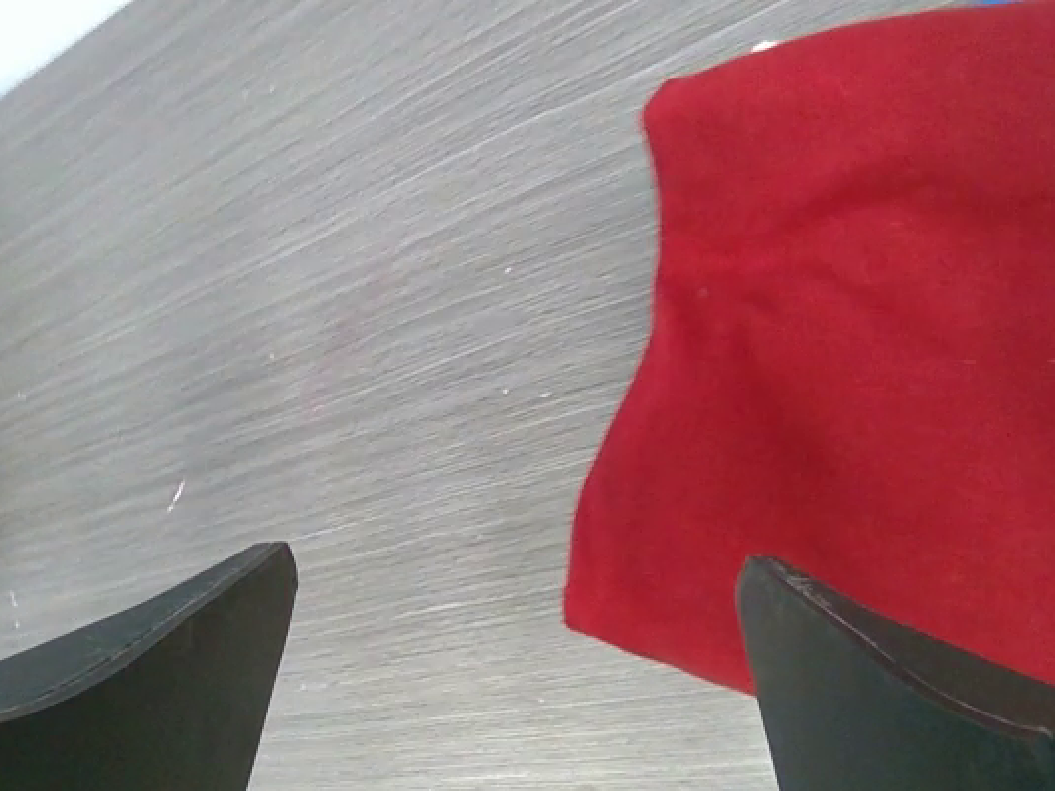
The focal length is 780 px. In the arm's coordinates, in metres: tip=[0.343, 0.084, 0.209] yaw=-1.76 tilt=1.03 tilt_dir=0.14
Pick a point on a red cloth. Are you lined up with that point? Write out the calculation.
Red cloth: at (895, 388)
Where the gripper would land, going straight down: (680, 554)
Gap right in the image ≈ 0.062 m
Gap up in the image ≈ 0.048 m
Image right, in the arm's axes = (cos(yaw), sin(yaw)) = (cos(-1.76), sin(-1.76)) = (-0.188, -0.982)
Image up, in the arm's axes = (-sin(yaw), cos(yaw)) = (0.982, -0.188)
Move = gap right * image right + gap up * image up = 0.062 * (-0.188, -0.982) + 0.048 * (0.982, -0.188) = (0.035, -0.070) m
New position = tip + move = (0.343, 0.084) + (0.035, -0.070) = (0.378, 0.014) m
Distance to move = sqrt(0.035^2 + (-0.070)^2) = 0.078 m
Lined up (within 0.02 m)? 0.078 >= 0.02, so no
